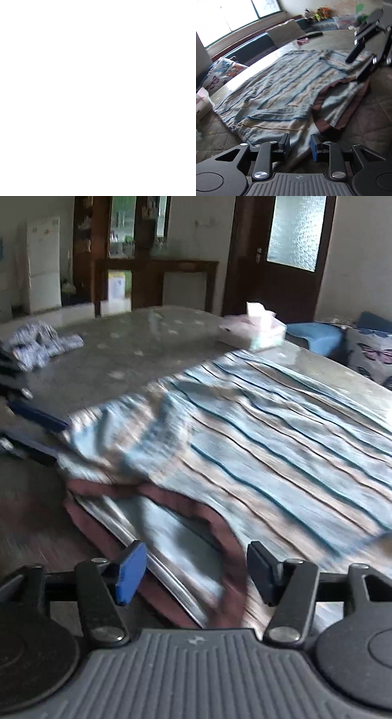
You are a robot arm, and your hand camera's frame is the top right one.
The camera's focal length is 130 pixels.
Pixel (255, 57) is at a depth of 197.6 cm.
The difference in camera distance, the tissue box @ (201, 108) minus pixel (291, 101), is 12.4 cm.
The camera sees the quilted tabletop @ (371, 114) at a depth of 19.2 cm.
Between pixel (196, 59) and the striped garment @ (281, 86), the one closer to the camera is the striped garment @ (281, 86).
Pixel (251, 58) lies at roughly 193.8 cm from the camera.
For pixel (317, 155) versus pixel (362, 27), the deeper object is pixel (362, 27).
The direct distance between the striped garment @ (281, 86) and the tissue box @ (201, 108) works out to 32.6 cm.
The camera sees pixel (346, 48) at a depth of 44.3 cm.
